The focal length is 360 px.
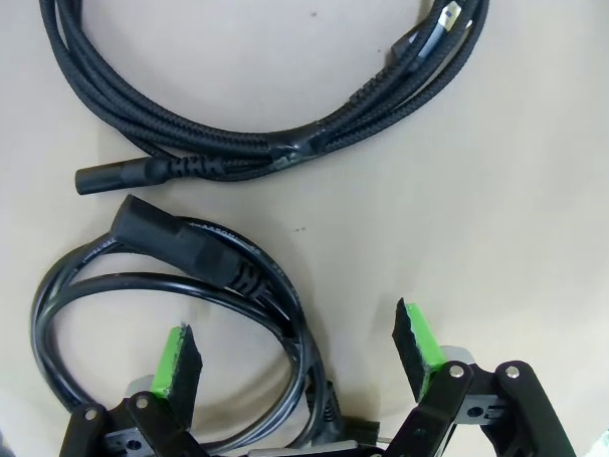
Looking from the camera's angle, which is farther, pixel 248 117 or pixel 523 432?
pixel 248 117

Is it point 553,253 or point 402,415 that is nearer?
point 553,253

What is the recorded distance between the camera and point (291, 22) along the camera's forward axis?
0.12 meters

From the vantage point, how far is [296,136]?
122 mm

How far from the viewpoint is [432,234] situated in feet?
0.49

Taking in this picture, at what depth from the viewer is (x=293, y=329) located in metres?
0.15

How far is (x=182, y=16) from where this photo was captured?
11.4cm

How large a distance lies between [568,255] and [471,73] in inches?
4.39

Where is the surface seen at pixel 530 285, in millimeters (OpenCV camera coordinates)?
(118, 30, 164)

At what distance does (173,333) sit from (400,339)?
8.8cm

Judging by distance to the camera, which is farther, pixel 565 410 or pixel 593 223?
pixel 565 410

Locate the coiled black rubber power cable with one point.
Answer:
[181, 243]

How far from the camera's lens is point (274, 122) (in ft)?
0.43

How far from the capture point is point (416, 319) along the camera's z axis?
128mm

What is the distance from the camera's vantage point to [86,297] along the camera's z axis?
152 millimetres

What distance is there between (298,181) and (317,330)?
0.07 metres

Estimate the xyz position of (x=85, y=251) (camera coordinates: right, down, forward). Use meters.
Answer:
(-0.092, 0.009, 0.134)

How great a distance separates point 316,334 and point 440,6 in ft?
0.48
